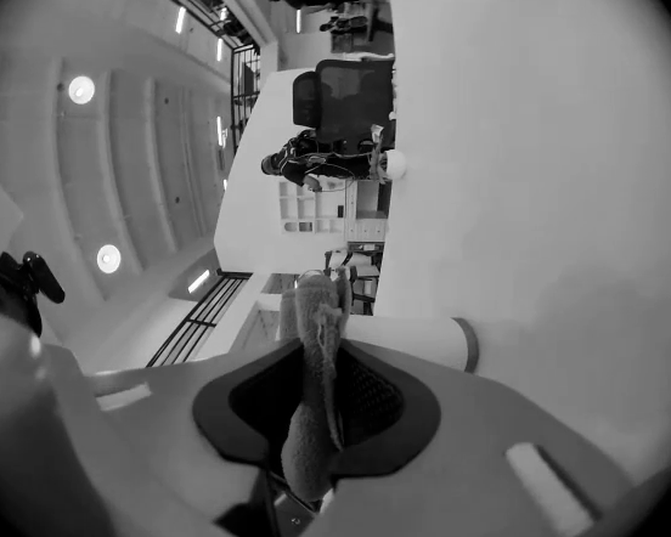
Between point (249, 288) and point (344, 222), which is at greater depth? point (249, 288)
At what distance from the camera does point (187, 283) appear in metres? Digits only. 4.62
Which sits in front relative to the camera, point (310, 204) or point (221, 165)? point (310, 204)
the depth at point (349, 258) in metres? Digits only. 3.25
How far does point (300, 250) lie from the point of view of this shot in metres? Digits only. 3.69
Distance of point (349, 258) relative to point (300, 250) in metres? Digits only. 1.07
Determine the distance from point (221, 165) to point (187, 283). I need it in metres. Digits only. 5.20
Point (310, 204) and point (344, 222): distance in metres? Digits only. 0.78
